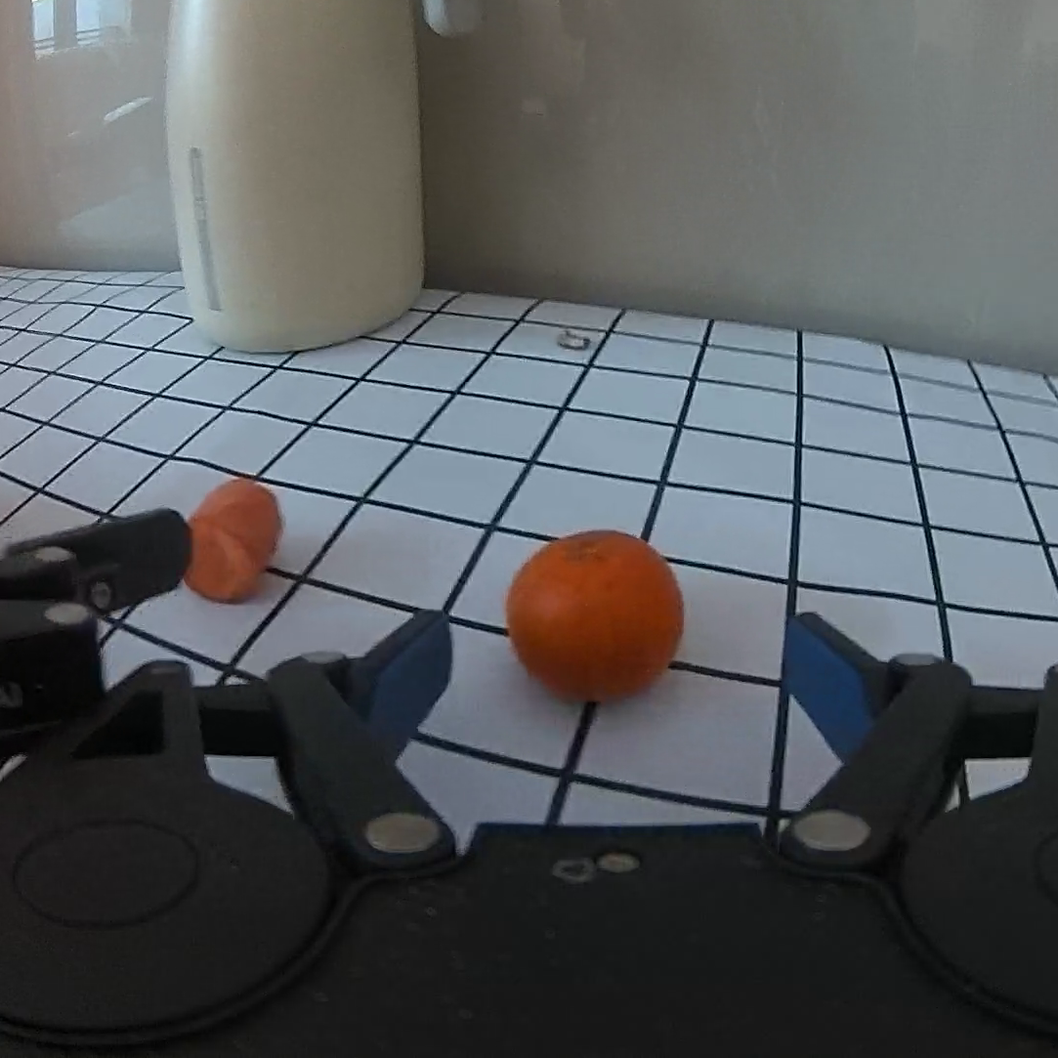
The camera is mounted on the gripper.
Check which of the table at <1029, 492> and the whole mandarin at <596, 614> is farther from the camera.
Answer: The table
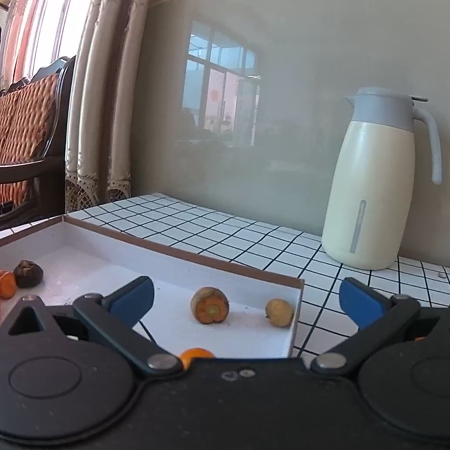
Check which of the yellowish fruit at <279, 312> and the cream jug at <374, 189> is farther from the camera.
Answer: The cream jug
